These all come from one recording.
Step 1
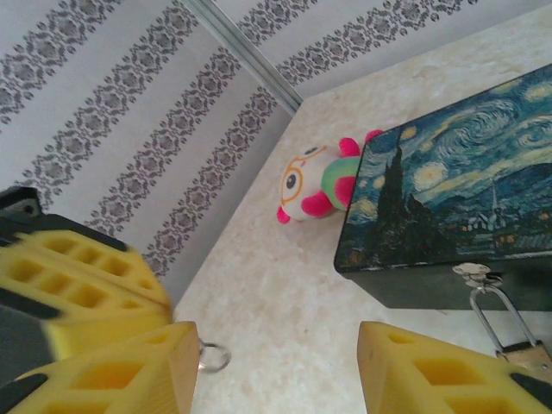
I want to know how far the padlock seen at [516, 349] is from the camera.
about 9.1 inches
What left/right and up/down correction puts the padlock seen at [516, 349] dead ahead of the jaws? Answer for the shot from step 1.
right by 6.5 inches, down by 4.5 inches
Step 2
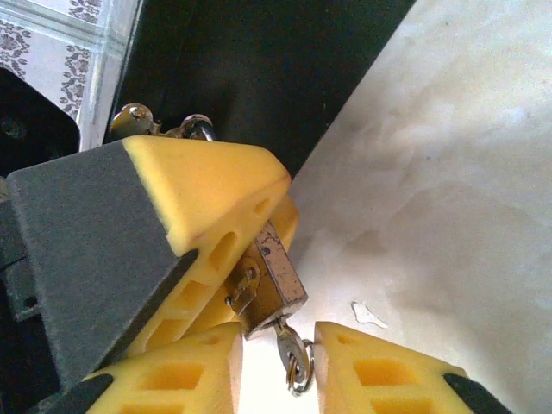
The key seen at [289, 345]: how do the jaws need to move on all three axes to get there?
right by 0.1 inches, down by 0.3 inches, forward by 0.2 inches
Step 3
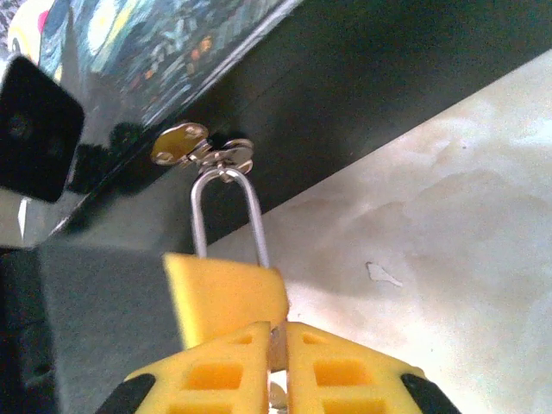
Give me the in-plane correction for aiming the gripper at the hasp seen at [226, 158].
left by 0.7 inches, up by 1.4 inches
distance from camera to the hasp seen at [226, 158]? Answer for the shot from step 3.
about 5.0 inches
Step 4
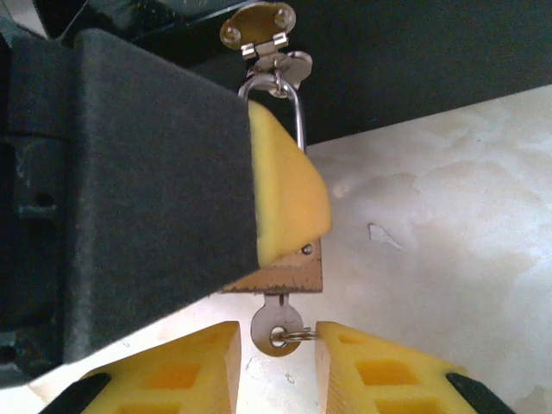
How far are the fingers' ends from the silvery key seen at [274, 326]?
about 0.3 inches
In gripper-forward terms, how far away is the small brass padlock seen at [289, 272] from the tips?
about 0.5 inches
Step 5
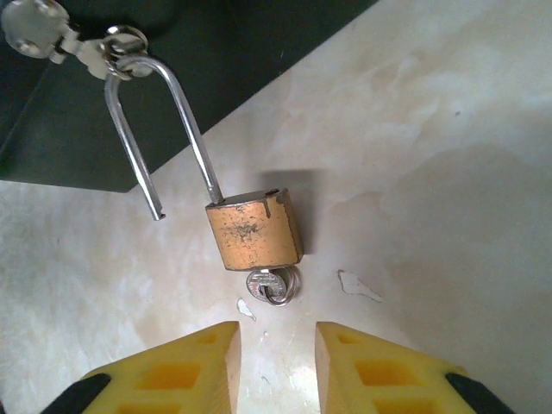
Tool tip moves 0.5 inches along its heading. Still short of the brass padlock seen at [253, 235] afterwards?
yes
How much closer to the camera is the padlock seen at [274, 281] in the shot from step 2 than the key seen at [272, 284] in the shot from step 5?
1.2 inches
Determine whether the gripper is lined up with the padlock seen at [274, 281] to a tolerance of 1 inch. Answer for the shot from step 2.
yes
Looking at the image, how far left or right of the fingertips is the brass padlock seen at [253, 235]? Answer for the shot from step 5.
left by 0.3 inches
